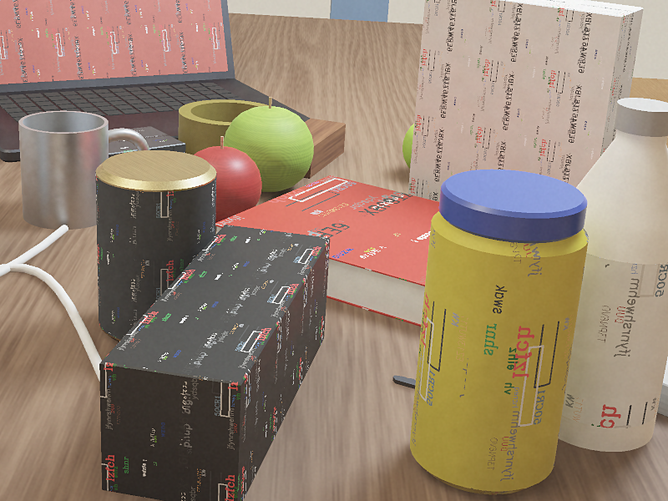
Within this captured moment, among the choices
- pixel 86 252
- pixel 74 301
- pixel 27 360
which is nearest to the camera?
pixel 27 360

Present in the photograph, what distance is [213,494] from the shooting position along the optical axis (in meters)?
0.531

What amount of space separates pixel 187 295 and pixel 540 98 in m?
0.386

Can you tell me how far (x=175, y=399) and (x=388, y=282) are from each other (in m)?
0.263

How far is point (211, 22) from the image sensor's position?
4.408ft

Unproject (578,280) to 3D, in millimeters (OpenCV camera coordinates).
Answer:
(118, 14, 530)

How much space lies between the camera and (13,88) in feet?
4.044

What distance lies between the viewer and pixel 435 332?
1.782 ft

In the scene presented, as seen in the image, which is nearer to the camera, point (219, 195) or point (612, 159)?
point (612, 159)

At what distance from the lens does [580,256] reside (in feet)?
1.722

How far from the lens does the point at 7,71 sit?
1.228 meters

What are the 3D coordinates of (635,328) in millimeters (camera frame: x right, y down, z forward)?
(159, 41, 580)

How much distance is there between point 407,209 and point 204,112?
0.301 m

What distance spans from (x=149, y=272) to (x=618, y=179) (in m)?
0.282

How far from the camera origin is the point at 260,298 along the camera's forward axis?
0.597 m

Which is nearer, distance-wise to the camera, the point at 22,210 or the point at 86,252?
the point at 86,252

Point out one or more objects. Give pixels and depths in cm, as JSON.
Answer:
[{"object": "bottle", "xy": [622, 288], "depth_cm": 57.2}, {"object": "box", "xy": [518, 87], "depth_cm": 86.7}]

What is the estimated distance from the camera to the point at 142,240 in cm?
66.0
